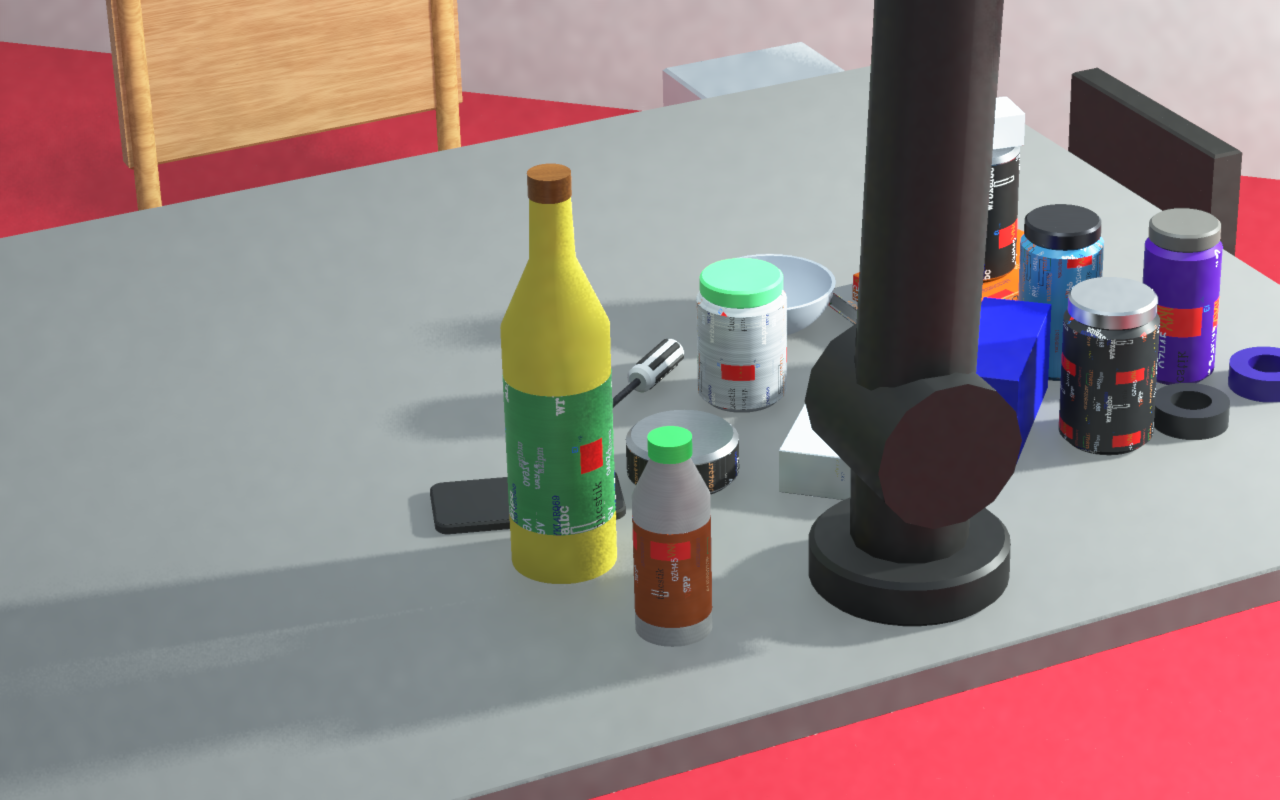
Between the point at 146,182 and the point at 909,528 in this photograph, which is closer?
the point at 909,528

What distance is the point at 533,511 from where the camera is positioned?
214.7 centimetres

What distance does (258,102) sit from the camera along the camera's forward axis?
3.58 meters

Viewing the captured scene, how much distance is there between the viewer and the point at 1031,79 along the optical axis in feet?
15.98

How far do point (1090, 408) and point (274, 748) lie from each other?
691 mm

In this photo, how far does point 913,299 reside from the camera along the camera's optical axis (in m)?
2.02

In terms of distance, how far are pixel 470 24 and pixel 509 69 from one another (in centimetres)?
10.0

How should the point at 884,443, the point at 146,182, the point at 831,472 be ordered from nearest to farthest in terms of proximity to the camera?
the point at 884,443 → the point at 831,472 → the point at 146,182

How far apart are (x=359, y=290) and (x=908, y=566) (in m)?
0.69

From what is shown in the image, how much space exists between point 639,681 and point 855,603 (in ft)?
0.55

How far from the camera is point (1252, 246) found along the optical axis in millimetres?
4587

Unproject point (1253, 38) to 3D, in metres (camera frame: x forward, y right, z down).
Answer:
(4.719, 0.948, -0.559)

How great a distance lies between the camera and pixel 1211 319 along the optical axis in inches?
94.29

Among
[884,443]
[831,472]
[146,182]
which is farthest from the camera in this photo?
[146,182]

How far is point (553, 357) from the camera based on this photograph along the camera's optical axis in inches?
82.11

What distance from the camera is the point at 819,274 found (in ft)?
8.34

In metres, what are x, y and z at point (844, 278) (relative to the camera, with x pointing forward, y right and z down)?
(2.611, 0.175, -0.104)

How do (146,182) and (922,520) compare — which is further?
(146,182)

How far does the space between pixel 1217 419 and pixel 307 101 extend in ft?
5.14

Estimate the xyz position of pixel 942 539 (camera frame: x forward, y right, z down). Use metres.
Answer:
(2.111, 0.209, 0.096)

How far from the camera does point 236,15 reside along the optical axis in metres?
3.52

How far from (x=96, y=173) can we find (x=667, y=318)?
257.4 centimetres
